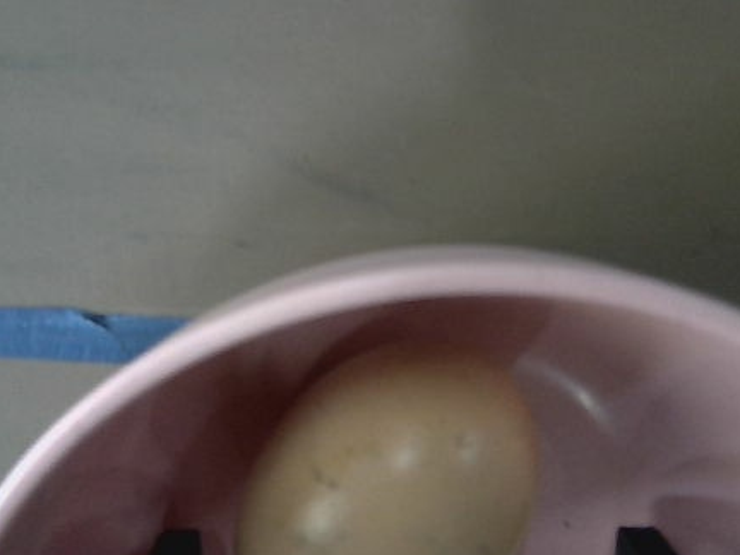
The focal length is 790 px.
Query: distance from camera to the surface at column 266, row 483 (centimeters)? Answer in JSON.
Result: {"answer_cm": 12.3}
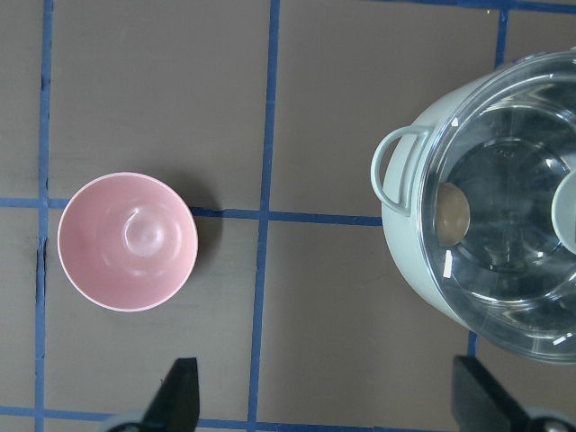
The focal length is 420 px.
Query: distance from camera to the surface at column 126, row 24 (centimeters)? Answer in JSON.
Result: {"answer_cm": 44.1}
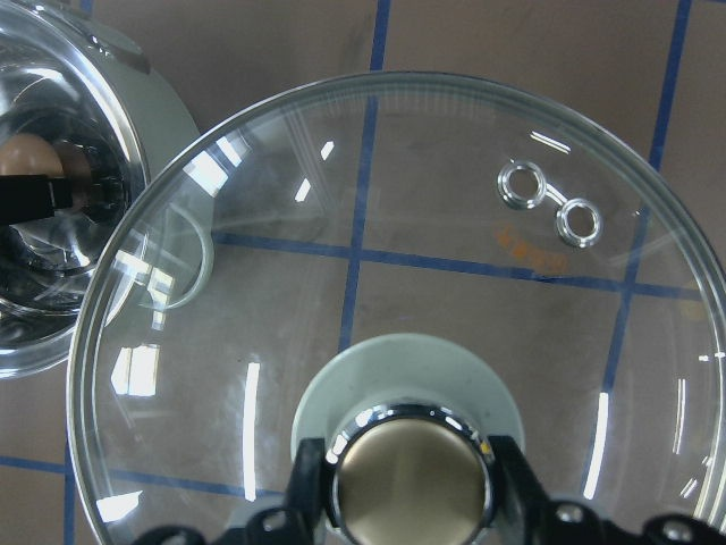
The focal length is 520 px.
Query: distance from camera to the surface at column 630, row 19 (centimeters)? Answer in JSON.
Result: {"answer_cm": 41.3}
